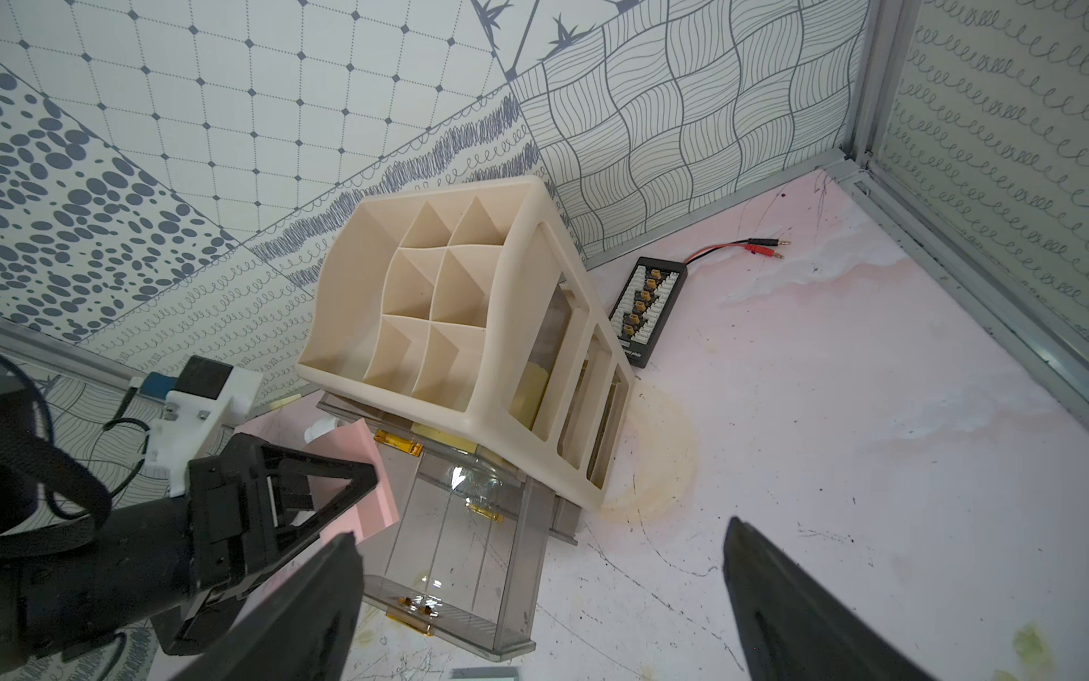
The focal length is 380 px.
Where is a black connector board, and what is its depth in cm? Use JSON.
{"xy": [648, 296], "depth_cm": 49.7}
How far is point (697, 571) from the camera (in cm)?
34.7
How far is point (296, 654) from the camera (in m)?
0.073
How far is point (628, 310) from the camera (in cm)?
50.1
